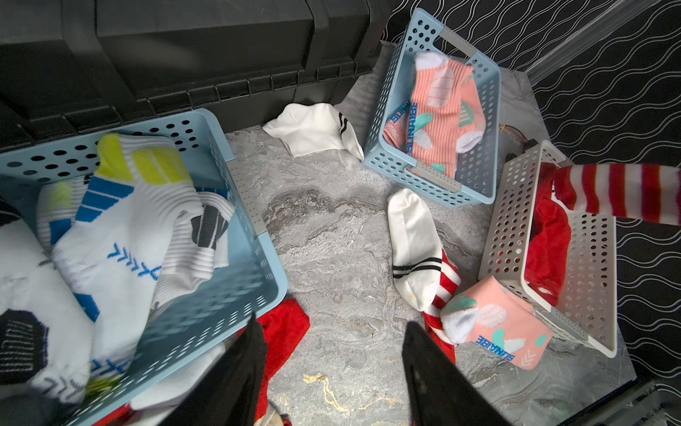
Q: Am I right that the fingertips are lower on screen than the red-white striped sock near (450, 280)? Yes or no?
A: Yes
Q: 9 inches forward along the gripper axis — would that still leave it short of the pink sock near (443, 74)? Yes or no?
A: Yes
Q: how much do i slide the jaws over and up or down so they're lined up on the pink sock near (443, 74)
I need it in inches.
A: Right by 7.0 inches and up by 3.4 inches
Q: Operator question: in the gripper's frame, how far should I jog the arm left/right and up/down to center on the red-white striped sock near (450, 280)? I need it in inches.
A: Right by 6.8 inches and down by 6.7 inches
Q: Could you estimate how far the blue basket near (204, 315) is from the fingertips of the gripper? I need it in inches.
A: Around 9.5 inches
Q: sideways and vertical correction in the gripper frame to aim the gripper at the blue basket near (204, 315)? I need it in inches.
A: Left by 5.9 inches and down by 5.6 inches
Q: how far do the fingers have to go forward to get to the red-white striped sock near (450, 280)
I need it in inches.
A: Around 8.1 inches
